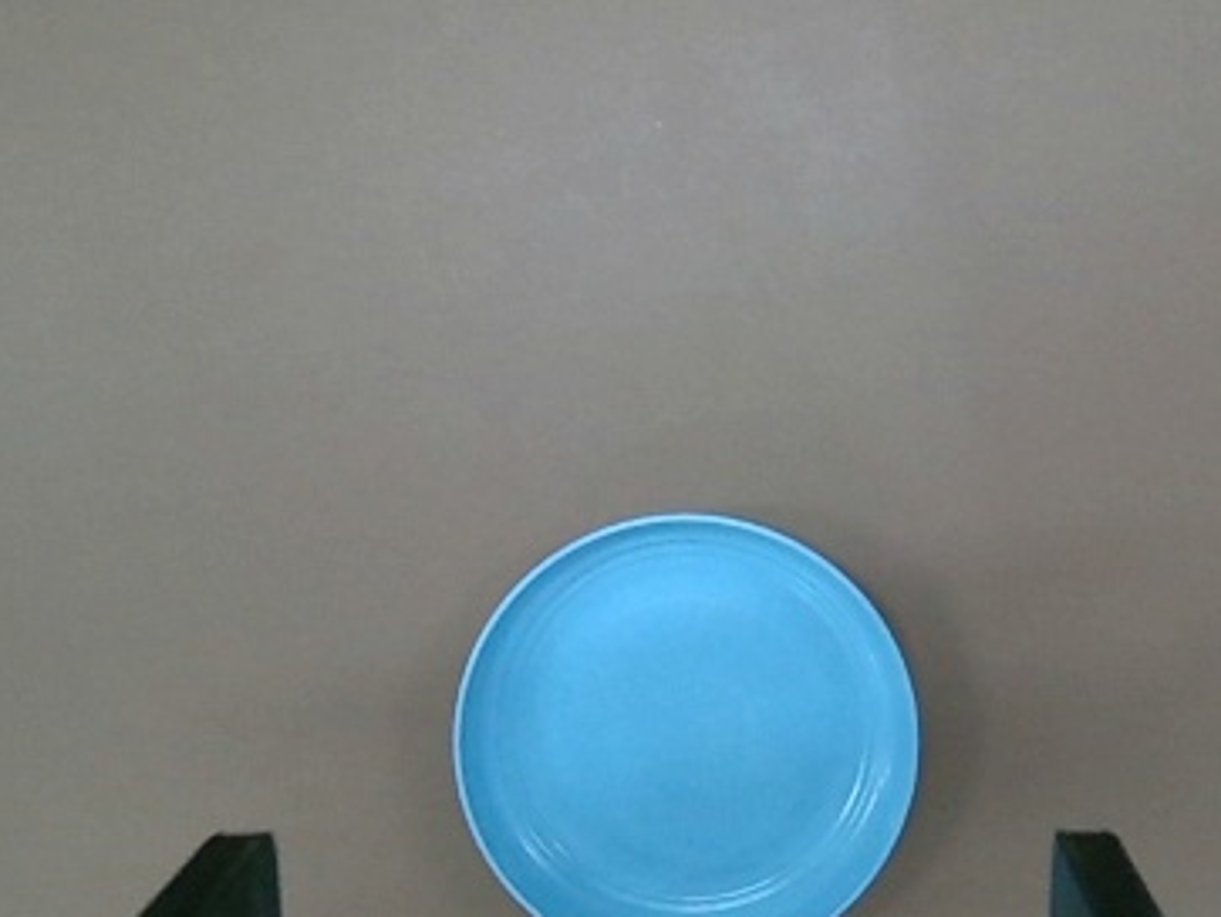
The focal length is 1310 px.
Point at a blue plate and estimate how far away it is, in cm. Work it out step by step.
Position in the image: (686, 702)
Edges: (457, 743), (915, 743)
Apparent size = 915 - 457 = 458 px
Actual size ≈ 19.7 cm
Distance from the camera = focal length · actual size / apparent size = 1310 · 19.7 / 458 = 56.3 cm
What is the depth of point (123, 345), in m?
0.572
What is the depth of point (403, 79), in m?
0.570
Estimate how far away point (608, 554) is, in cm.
56.7
